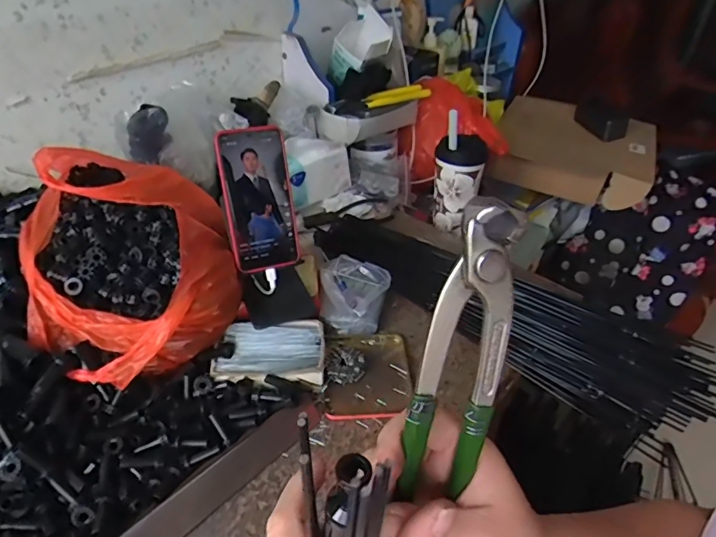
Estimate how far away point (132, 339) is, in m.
0.500
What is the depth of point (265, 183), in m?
0.567
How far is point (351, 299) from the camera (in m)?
0.640
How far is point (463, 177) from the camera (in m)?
0.806
